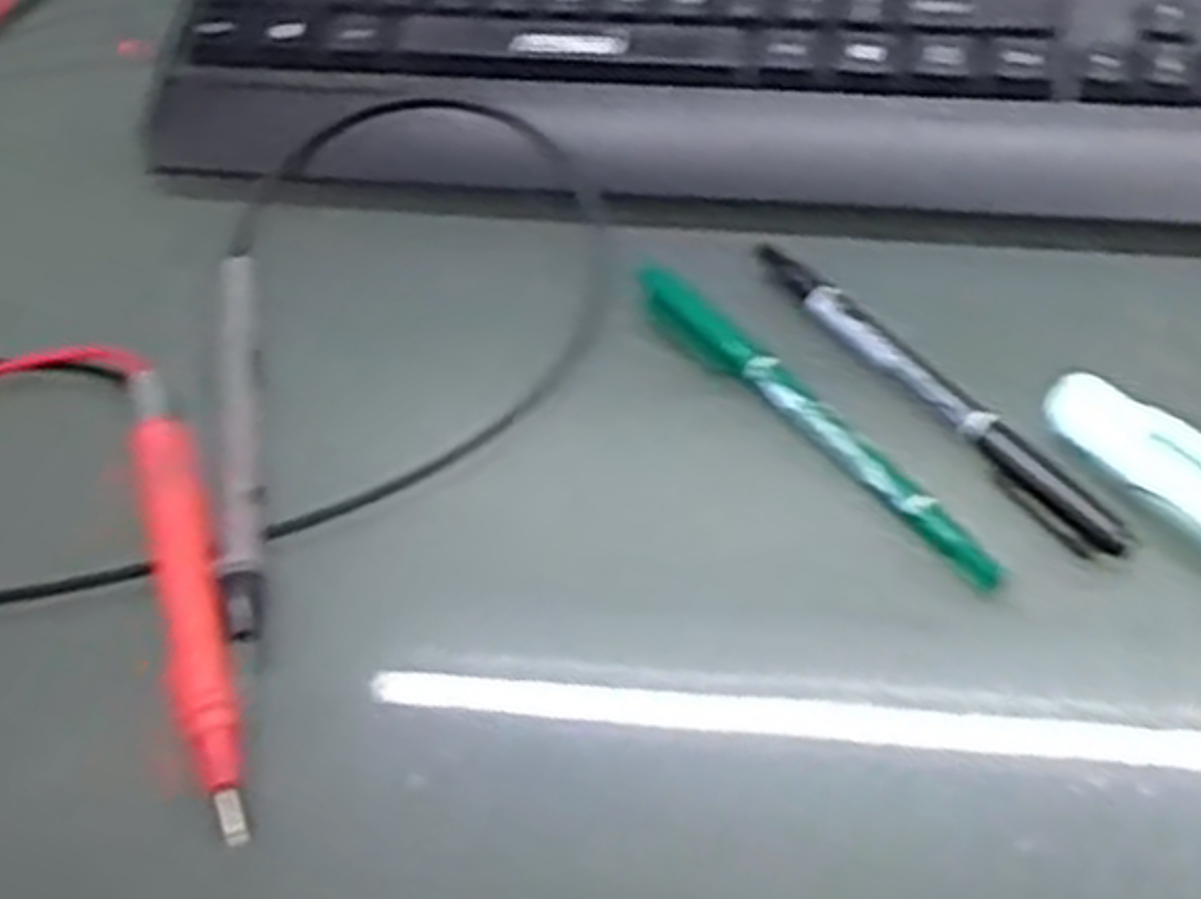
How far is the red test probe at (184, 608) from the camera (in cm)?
40.1
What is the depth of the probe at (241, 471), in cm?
43.2
